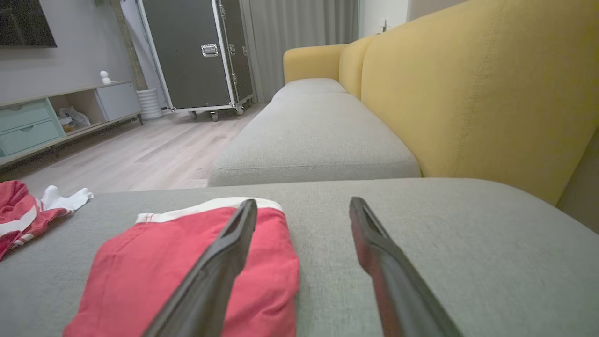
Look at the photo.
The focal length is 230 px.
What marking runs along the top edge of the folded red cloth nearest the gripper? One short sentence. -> It has a white band along its top edge.
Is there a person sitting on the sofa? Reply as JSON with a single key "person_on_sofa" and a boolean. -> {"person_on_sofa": false}
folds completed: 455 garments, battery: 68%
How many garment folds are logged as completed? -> 455 garments
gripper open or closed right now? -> Open
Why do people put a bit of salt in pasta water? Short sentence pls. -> It seasons the pasta as it cooks.
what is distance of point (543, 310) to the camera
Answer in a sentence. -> Point (543, 310) sits about 17.7cm away.
